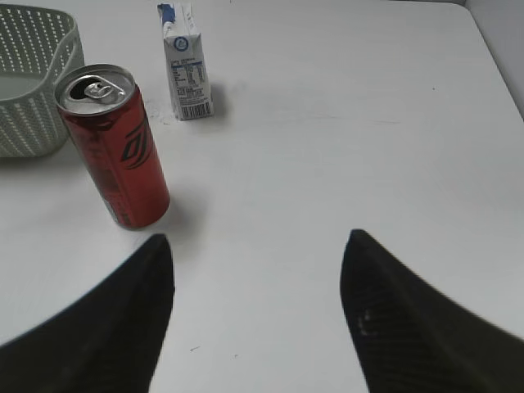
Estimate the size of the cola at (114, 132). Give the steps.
True size ≈ 14.5 cm
Edge pixels: (83, 66), (156, 221)
Size in the image = √((156 - 83)² + (221 - 66)²) = 171 px
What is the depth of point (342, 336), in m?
0.305
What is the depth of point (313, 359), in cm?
29.4
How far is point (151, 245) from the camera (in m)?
0.109
